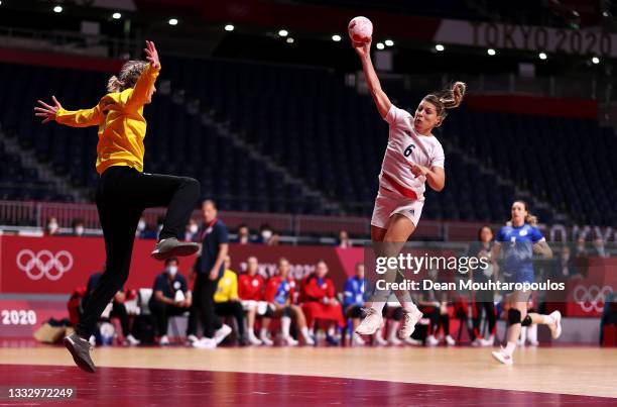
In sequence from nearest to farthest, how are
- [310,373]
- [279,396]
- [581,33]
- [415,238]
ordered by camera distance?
[279,396], [310,373], [415,238], [581,33]

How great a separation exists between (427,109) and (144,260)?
39.2 feet

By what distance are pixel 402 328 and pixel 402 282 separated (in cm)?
53

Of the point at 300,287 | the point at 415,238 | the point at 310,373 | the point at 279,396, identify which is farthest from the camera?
the point at 415,238

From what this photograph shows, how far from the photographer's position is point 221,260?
15.4 meters

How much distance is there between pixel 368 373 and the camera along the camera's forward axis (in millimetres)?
10125

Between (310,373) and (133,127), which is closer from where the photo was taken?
(133,127)

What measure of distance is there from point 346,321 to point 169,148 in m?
9.35

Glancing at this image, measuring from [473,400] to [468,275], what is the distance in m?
11.6

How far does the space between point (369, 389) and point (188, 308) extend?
10.2 m

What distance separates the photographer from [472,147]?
107 ft

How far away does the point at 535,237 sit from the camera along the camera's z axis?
1288 centimetres

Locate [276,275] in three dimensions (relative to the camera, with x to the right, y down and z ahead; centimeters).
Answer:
(-58, 130, 1939)

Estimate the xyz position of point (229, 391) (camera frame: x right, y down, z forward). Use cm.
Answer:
(-55, 131, 745)

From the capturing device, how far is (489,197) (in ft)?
98.2

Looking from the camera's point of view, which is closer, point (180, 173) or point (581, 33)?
point (180, 173)

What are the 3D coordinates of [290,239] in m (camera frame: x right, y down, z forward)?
(-0.38, 0.79, 23.17)

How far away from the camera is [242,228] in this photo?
20.9 metres

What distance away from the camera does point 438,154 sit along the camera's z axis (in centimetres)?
834

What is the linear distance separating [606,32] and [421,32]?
18.4ft

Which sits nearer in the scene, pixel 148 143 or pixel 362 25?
pixel 362 25

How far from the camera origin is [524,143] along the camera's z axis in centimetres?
3350

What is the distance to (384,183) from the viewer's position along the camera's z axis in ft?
28.0
